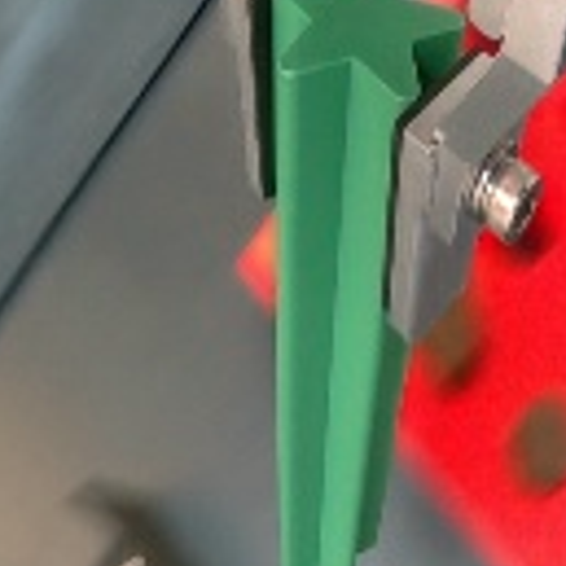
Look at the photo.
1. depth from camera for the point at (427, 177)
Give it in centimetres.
Roughly 10.9 cm.
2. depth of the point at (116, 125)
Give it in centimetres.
Around 53.3 cm.
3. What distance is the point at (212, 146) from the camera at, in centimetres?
Looks like 51.1 cm.
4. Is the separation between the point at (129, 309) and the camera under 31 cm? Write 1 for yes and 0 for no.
0
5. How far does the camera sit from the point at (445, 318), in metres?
Somewhere near 0.331 m.
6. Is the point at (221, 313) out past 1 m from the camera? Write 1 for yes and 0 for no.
0
